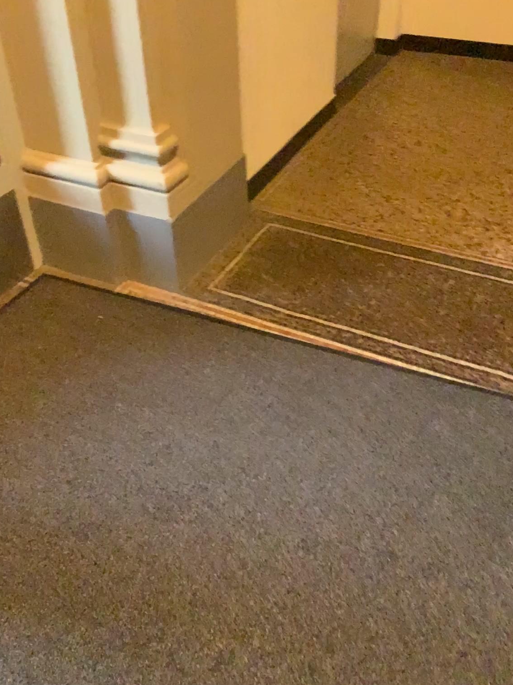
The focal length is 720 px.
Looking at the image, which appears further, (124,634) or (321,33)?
(321,33)

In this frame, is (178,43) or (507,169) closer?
(178,43)

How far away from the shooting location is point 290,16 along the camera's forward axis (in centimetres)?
298

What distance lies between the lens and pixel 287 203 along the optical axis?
9.54 ft

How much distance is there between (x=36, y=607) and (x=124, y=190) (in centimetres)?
130

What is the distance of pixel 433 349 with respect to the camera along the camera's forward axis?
7.21ft

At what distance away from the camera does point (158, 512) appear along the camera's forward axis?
1.75 metres

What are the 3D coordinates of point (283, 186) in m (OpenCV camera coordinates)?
(0.11, -0.65, 3.01)

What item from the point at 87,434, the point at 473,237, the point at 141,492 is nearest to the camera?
the point at 141,492

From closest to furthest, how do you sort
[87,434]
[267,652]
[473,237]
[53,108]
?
[267,652] < [87,434] < [53,108] < [473,237]

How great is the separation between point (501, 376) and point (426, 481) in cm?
48

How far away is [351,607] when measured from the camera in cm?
154

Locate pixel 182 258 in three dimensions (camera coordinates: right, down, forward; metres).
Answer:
(-0.26, -0.29, 2.48)

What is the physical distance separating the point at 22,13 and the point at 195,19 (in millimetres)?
513

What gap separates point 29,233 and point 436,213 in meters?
1.54

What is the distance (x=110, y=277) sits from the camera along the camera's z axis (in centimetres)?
247

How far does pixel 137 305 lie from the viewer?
7.85 feet

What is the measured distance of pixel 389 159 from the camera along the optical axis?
3215 mm

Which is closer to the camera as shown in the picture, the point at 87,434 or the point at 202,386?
the point at 87,434

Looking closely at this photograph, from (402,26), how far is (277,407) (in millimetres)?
3129

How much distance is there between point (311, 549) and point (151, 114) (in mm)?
1360

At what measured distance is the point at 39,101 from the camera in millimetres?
2221

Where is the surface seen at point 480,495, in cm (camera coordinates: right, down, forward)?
(54, 37, 176)
